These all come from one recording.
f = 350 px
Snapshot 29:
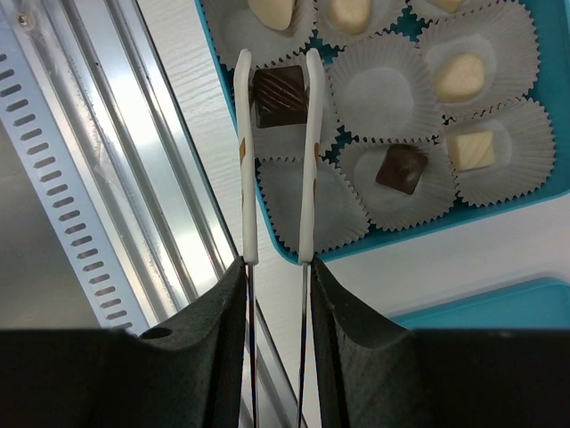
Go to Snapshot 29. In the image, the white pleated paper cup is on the right.
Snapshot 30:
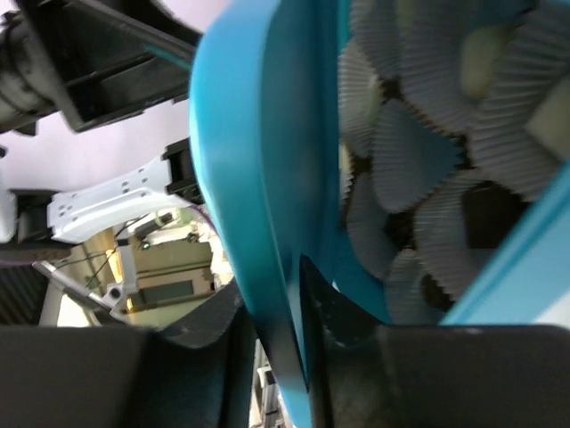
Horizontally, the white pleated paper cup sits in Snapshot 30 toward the right.
